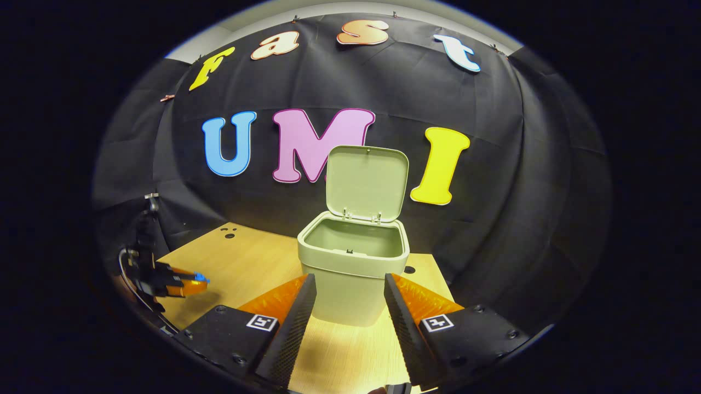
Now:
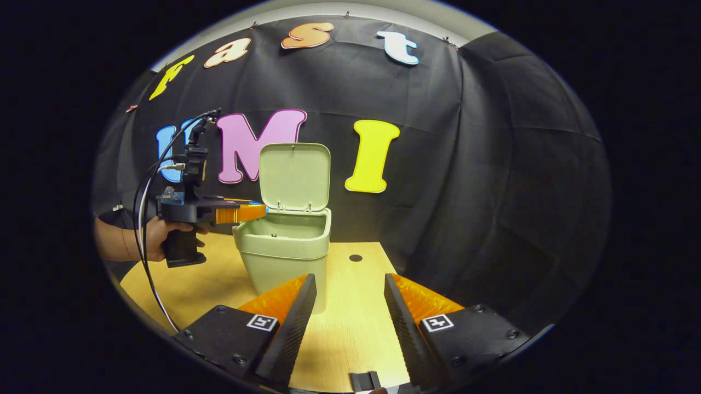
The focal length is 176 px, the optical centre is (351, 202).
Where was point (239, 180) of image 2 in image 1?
[296, 180]
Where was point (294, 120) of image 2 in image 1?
[362, 120]
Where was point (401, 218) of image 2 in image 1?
[460, 231]
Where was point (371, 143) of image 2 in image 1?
[441, 152]
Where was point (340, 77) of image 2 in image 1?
[408, 79]
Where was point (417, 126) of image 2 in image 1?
[485, 138]
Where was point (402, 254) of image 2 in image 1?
[453, 268]
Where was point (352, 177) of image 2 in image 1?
[419, 186]
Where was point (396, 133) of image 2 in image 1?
[467, 144]
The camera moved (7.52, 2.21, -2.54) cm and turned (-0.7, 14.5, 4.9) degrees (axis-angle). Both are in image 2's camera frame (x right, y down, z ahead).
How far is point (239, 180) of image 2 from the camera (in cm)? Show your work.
Same point in image 1: (296, 180)
Lens distortion: too large to triangulate
Estimated depth ~ 57.5 cm
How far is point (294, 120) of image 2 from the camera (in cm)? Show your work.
Same point in image 1: (362, 120)
Lens distortion: too large to triangulate
Estimated depth ~ 51.2 cm
